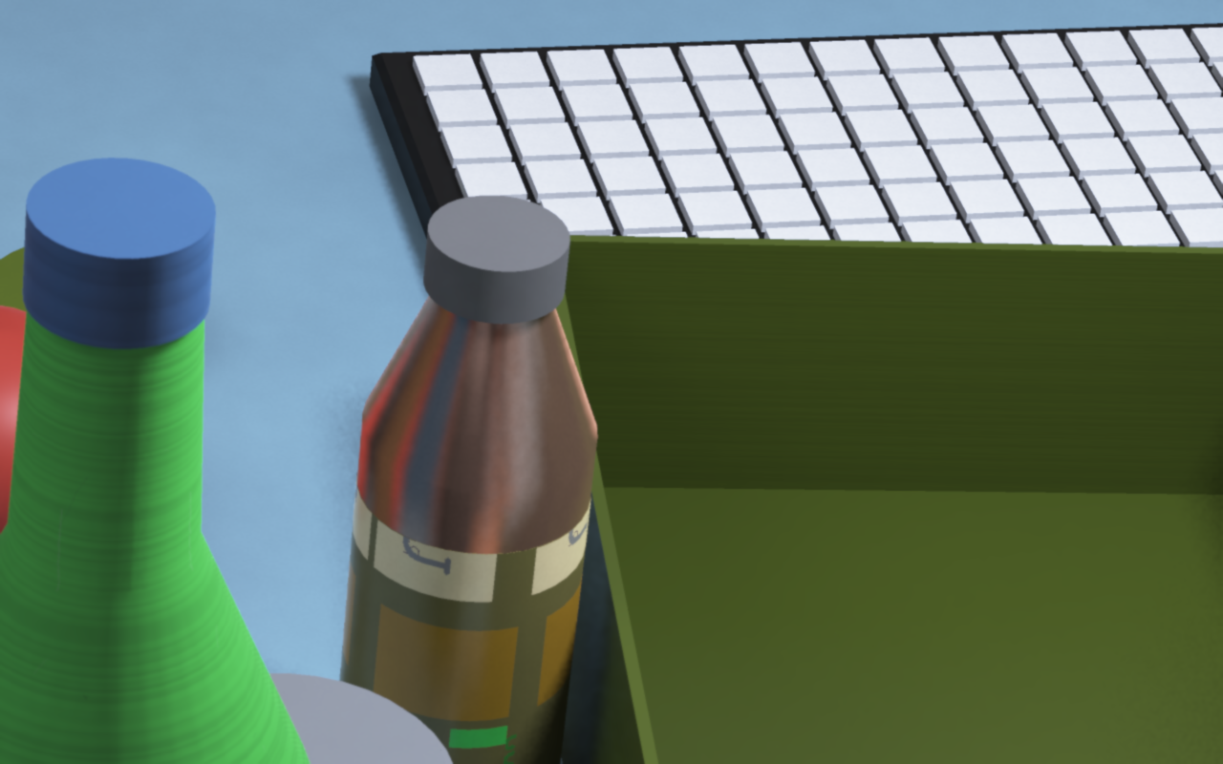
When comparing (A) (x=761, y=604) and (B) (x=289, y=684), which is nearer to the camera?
(B) (x=289, y=684)

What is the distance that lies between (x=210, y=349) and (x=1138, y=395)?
0.779ft

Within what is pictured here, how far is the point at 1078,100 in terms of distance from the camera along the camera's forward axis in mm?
1454

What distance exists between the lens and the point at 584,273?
49.62 inches

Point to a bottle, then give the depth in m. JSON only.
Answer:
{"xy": [476, 495], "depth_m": 1.100}

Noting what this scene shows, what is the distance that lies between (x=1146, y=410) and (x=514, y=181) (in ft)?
0.623

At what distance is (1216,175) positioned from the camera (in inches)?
56.12

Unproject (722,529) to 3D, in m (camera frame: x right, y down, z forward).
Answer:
(0.027, 0.036, 1.287)

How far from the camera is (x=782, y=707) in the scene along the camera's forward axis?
1.229 m

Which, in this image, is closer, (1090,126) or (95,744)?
(95,744)

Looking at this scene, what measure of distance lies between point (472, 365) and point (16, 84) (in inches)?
14.82

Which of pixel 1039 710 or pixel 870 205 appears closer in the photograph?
pixel 1039 710

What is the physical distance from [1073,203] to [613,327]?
0.186 metres

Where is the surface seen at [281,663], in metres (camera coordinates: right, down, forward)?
(-0.078, 0.066, 1.229)

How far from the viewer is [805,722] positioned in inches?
48.21

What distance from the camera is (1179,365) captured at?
1296mm

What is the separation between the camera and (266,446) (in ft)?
4.274

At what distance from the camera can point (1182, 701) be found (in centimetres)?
124.6
